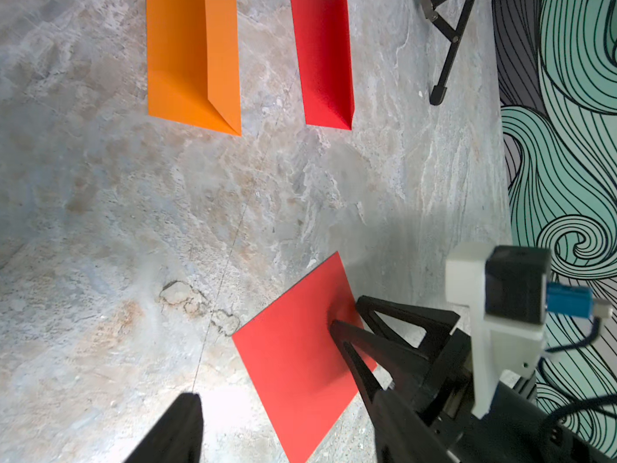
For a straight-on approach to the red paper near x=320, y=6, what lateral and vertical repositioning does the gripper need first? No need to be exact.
Adjust 30 mm to the right and 145 mm up.
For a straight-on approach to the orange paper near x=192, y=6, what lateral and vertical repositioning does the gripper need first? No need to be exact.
Adjust 62 mm to the left and 129 mm up.
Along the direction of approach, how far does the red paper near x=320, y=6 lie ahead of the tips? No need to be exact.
Estimated 264 mm.
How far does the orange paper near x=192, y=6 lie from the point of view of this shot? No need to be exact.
Estimated at 191 mm.
